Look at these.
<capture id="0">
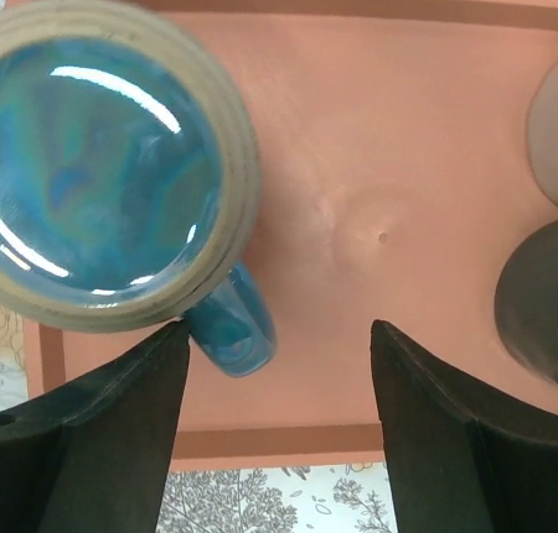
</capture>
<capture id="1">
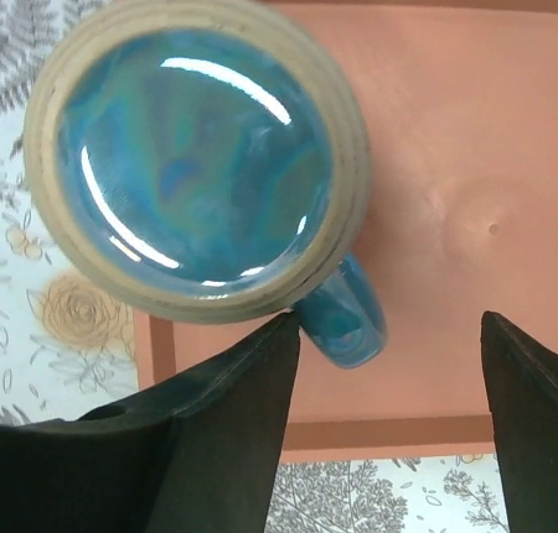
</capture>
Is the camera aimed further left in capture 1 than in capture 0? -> yes
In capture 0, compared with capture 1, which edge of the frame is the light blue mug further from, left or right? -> right
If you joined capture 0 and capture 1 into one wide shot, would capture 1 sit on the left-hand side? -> yes
